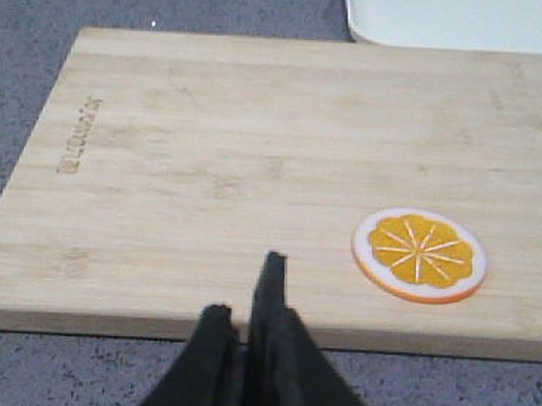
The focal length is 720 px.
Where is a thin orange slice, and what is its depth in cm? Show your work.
Position in the image: (419, 255)
Endpoints: (354, 234), (484, 277)
Apparent span = sqrt((484 - 354)**2 + (277 - 234)**2) = 137 px
Actual span ~ 5.8 cm
Depth = focal length * actual span / apparent span = 720 * 5.8 / 137 = 30.5 cm
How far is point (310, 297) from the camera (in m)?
0.30
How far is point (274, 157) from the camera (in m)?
0.38
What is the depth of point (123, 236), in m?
0.32
